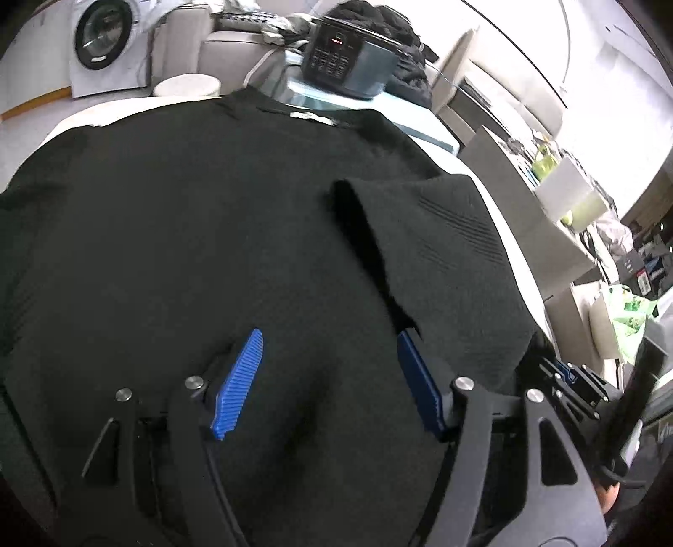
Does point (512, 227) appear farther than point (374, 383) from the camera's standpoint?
Yes

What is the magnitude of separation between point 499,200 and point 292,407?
2.109 feet

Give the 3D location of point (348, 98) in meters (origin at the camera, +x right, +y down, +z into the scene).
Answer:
(0.058, -0.531, 0.689)

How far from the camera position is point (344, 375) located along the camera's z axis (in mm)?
162

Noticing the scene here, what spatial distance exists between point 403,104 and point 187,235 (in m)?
1.03

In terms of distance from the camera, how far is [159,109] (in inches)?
9.34

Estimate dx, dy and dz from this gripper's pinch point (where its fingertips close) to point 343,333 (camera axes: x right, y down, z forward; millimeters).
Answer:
(10, 12, 50)

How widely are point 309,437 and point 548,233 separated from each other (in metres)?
0.55

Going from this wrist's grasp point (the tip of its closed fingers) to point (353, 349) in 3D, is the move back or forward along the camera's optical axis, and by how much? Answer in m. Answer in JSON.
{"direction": "forward", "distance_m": 0.044}

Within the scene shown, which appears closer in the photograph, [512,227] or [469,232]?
[469,232]

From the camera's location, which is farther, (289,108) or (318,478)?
(289,108)

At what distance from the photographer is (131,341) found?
0.12 meters

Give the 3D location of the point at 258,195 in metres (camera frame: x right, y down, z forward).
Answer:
(-0.064, -0.063, 0.216)

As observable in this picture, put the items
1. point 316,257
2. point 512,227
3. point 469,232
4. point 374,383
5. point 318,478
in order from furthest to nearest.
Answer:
point 512,227, point 469,232, point 316,257, point 374,383, point 318,478

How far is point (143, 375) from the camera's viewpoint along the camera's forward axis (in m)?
0.12

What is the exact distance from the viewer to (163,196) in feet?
0.59

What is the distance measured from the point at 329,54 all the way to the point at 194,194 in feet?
2.21

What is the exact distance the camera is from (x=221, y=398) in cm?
7.1

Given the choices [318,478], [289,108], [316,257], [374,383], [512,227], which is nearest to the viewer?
[318,478]

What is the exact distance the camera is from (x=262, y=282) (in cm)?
17.8

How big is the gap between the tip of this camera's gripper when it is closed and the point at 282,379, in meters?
0.05

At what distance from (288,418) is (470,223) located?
269 millimetres

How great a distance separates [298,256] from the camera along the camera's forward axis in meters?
0.20

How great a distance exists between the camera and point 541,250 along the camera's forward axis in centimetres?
39.6

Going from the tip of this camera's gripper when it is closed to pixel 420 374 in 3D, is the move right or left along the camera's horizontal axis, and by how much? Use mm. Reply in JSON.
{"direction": "right", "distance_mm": 34}

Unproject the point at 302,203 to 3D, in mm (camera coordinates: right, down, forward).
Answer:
(-26, -59, 231)

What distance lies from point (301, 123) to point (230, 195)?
17.7 centimetres
